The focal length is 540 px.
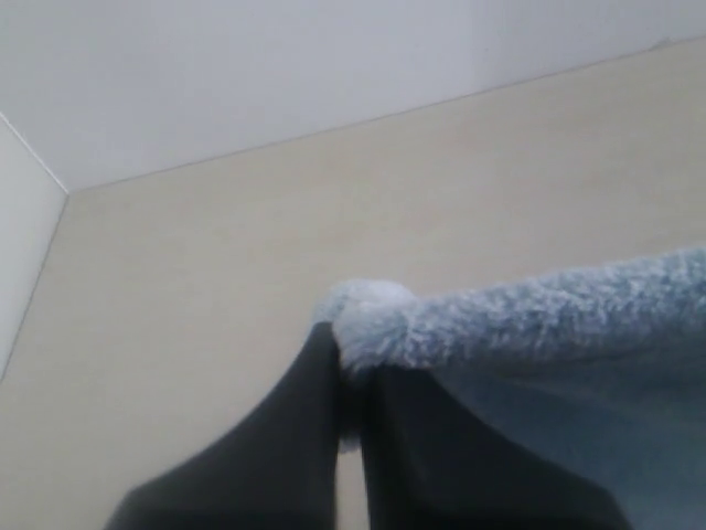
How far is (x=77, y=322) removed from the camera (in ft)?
2.050

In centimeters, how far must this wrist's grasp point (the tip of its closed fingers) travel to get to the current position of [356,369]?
2.1

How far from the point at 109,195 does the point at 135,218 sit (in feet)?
0.255

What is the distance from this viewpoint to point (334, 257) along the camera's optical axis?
58.9 centimetres

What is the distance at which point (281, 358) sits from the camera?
52.4 cm

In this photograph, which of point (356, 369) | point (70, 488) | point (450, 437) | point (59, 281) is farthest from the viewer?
point (59, 281)

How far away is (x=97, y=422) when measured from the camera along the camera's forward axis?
0.531 m

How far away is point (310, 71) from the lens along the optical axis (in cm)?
66.7

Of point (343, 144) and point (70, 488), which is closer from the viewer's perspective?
point (70, 488)

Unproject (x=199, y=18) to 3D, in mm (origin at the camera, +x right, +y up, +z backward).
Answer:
(-168, 247, -608)

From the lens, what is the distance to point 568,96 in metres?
0.657

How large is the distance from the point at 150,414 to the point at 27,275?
29.0cm

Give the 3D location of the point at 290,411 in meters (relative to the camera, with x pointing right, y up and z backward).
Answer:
(-0.009, -0.024, -0.078)

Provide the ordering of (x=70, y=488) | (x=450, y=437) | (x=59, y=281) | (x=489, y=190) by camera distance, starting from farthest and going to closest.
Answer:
1. (x=59, y=281)
2. (x=489, y=190)
3. (x=70, y=488)
4. (x=450, y=437)

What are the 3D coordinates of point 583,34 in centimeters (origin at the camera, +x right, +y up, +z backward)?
(27.6, 24.4, -65.1)

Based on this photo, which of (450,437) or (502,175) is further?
(502,175)

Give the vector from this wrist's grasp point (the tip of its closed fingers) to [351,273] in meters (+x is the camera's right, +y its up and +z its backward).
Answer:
(-0.001, -0.002, -0.449)

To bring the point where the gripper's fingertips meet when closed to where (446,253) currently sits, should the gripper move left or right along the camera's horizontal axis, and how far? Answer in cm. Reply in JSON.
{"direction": "right", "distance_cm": 9.6}

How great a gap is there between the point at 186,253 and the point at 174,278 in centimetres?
3.7

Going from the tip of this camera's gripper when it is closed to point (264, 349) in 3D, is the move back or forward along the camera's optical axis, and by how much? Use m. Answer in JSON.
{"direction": "forward", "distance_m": 0.417}

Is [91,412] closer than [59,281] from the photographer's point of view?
Yes

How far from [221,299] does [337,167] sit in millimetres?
220

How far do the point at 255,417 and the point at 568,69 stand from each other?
714mm

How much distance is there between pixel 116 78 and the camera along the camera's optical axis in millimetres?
661

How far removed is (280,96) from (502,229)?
1.077 feet

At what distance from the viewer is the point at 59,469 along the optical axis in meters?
0.508

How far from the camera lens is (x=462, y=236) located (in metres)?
0.563
